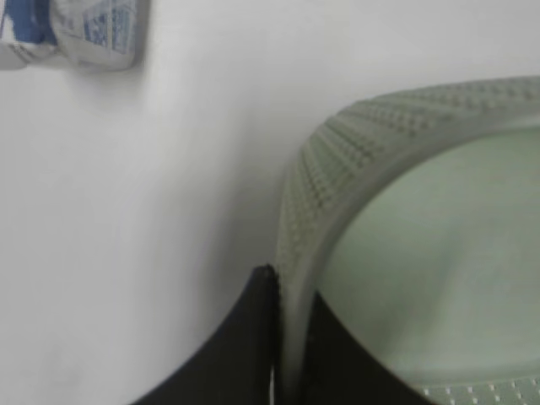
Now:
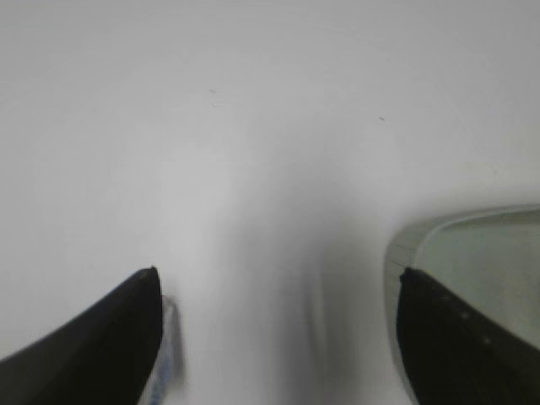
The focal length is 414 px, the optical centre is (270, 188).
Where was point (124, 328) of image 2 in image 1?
on the gripper
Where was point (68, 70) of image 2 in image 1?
out of view
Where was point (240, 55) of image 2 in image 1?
out of view
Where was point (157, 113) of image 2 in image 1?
out of view
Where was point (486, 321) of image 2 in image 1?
on the gripper
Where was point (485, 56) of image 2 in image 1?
out of view
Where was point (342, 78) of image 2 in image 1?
out of view
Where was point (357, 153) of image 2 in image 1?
out of view
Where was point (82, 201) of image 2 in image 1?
out of view
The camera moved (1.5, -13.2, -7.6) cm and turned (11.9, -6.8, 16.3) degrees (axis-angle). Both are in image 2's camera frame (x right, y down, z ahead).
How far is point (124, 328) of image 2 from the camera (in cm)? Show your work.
Match in image 1: it moves with the camera, so can't triangulate
Depth ~ 9.4 cm
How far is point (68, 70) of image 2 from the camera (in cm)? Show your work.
Match in image 1: out of view, so can't triangulate
Depth ~ 33.7 cm
